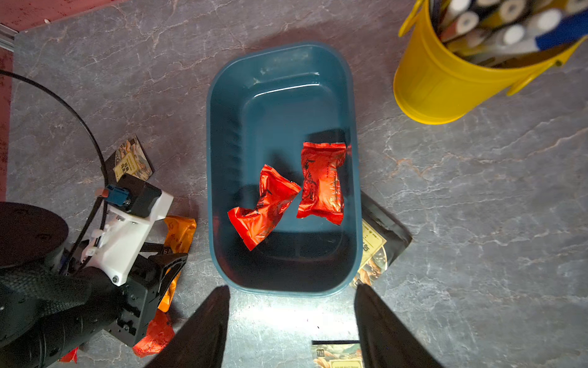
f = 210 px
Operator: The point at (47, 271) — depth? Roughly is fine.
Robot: approximately 0.13 m
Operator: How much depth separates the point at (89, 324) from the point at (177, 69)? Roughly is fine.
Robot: approximately 0.16 m
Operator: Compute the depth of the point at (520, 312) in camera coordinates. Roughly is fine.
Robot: approximately 0.23 m
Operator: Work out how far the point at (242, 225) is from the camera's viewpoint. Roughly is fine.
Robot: approximately 0.25 m
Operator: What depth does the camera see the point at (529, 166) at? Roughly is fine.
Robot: approximately 0.23 m
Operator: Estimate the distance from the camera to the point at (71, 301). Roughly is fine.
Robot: approximately 0.16 m
